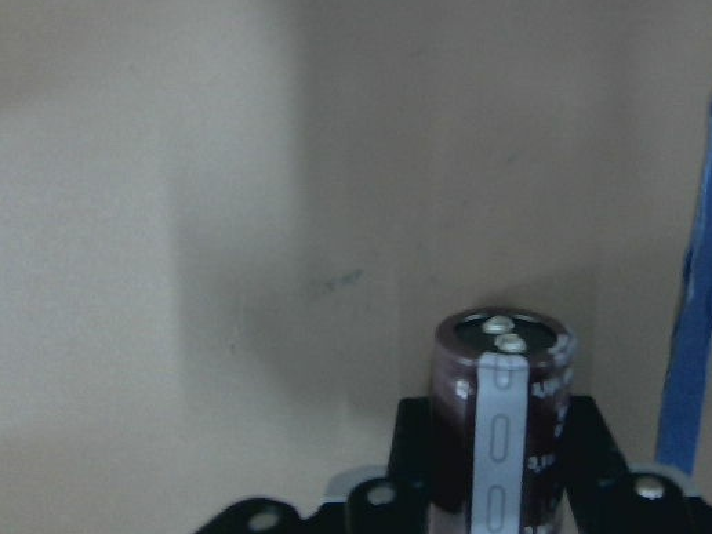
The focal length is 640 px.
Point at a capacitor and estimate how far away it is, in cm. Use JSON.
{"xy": [500, 404], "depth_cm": 12.5}
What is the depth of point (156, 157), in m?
0.140
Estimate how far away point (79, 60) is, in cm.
13.5
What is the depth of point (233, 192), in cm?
14.3
